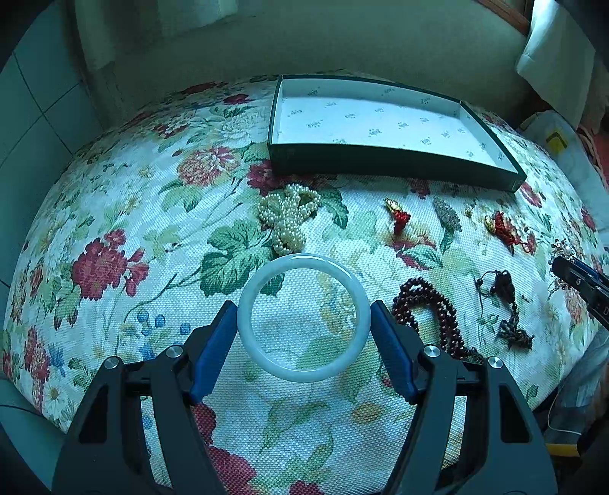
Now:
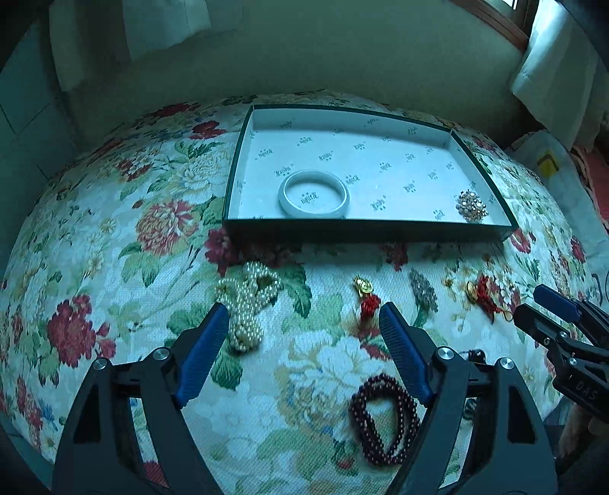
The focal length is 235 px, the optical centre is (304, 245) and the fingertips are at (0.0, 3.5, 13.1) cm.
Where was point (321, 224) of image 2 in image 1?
[356, 152]
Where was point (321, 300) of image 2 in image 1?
[356, 215]
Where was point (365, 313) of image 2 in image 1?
[397, 228]
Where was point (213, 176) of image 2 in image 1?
[250, 129]
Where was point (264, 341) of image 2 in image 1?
[306, 247]
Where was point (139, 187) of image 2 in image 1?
[178, 141]
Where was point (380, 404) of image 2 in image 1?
[421, 312]
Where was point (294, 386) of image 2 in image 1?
[336, 290]
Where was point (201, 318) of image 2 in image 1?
[243, 232]
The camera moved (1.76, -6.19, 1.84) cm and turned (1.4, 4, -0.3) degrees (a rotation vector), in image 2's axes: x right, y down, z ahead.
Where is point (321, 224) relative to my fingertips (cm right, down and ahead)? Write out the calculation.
Match in image 1: (356, 152)
Lens distortion: too large to triangulate
Depth ≈ 17.7 cm
Right of the camera = (x - centre x) · depth / focal length = (321 - 304) · 17.7 / 235 = 1.3 cm
Down from the camera = (y - centre y) · depth / focal length = (224 - 245) · 17.7 / 235 = -1.6 cm
Offset = (right, down, depth) - fingertips = (1.3, -1.6, 17.7) - (0.0, 3.5, 13.1) = (1.3, -5.1, 4.6) cm
Between the fingers? no
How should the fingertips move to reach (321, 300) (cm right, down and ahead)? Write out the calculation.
Match in image 1: (356, 215)
Lens distortion: small
With the camera's turn undone = (356, 215) rotated by (-1.4, -4, 0.3) degrees = (339, 221)
Parallax in y = 221 - 300 = -79 px
Pixels from centre = 221 - 245 = -24 px
Depth = (focal length · move down - pixels from centre · move ahead) / parallax = (235 · (-6.19) - (-24) · 1.84) / (-79) = (-1454.65 - (-44.16)) / (-79) = -1410.49 / (-79) = 17.9 cm
Right of the camera = (x - centre x) · depth / focal length = (321 - 304) · 17.9 / 235 = 1.3 cm
Down from the camera = (y - centre y) · depth / focal length = (300 - 245) · 17.9 / 235 = 4.2 cm
Offset = (right, down, depth) - fingertips = (1.3, 4.2, 17.9) - (0.0, 3.5, 13.1) = (1.3, 0.7, 4.8) cm
Between the fingers? no
